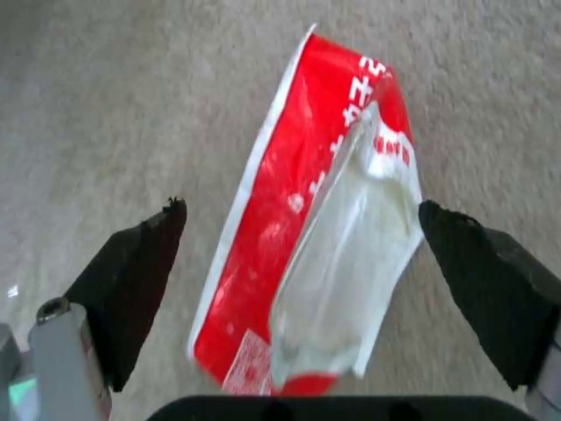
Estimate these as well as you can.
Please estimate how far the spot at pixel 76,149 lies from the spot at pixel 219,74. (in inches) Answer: Estimated: 4.7 in.
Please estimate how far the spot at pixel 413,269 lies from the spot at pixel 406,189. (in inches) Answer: Estimated: 1.5 in.
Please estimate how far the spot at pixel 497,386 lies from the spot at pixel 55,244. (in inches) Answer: Estimated: 11.4 in.
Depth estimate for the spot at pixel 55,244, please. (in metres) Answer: The spot at pixel 55,244 sits about 0.209 m away.
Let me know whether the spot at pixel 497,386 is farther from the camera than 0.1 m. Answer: Yes
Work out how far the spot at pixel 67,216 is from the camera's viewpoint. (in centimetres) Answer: 20.9 cm or so.
